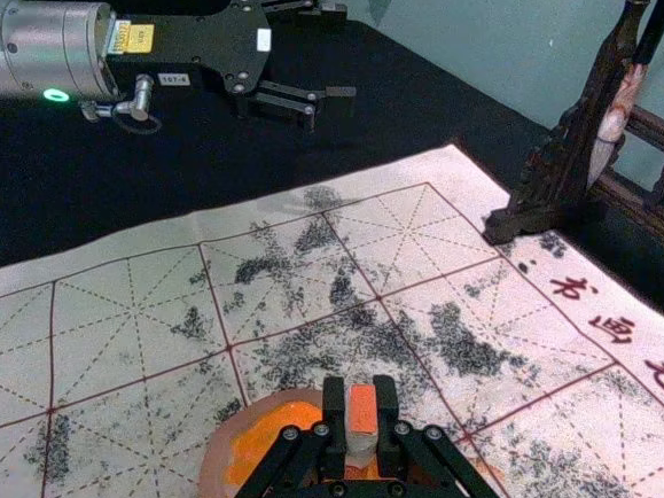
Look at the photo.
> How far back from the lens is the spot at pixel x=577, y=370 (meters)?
0.246 meters
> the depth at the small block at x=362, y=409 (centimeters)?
15.1 centimeters
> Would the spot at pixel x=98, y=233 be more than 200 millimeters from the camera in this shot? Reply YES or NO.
YES
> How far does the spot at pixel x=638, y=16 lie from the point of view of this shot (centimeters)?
23.3 centimeters
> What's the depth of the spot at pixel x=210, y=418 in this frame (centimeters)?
23.7 centimeters
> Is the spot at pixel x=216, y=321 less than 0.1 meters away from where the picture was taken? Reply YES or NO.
NO
